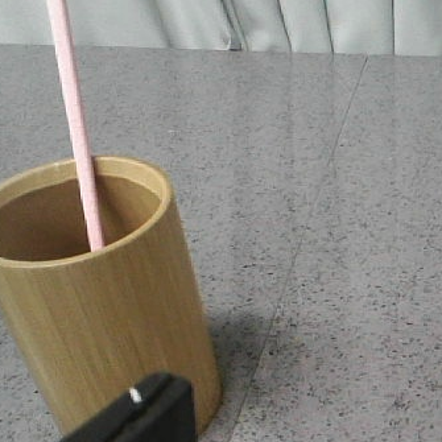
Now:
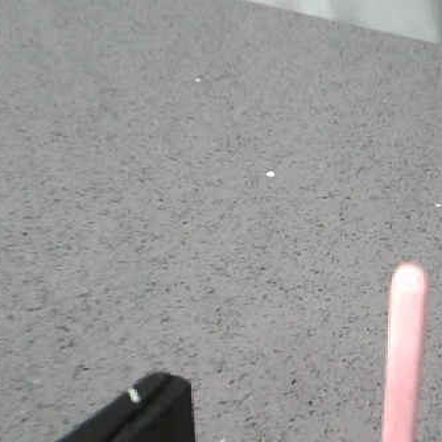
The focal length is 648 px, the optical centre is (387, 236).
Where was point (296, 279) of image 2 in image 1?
hidden
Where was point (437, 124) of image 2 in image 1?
[166, 91]
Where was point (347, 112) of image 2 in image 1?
[91, 95]
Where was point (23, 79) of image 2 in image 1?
out of view
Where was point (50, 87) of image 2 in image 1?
out of view
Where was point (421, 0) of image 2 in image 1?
[142, 16]
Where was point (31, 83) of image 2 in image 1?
out of view
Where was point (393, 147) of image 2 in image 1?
[131, 108]
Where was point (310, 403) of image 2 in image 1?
hidden
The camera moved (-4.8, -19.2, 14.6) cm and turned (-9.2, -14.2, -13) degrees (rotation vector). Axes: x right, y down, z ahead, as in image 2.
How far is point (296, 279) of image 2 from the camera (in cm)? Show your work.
In image 1: hidden, so can't triangulate
Depth by eye ≈ 40.0 cm
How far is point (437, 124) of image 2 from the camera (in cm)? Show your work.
In image 1: (166, 91)
Lens distortion: small
With the camera's turn undone = (166, 91) rotated by (9.2, 14.2, 13) degrees = (376, -43)
Disparity in y = -43 - 124 = -167 px
Pixels from centre = -43 - 236 = -279 px
Depth = (focal length * move down - pixels from centre * move ahead) / disparity = (648 * (-19.2) - (-279) * 14.6) / (-167) = (-12441.6 - (-4073.4)) / (-167) = -8368.2 / (-167) = 50.1 cm
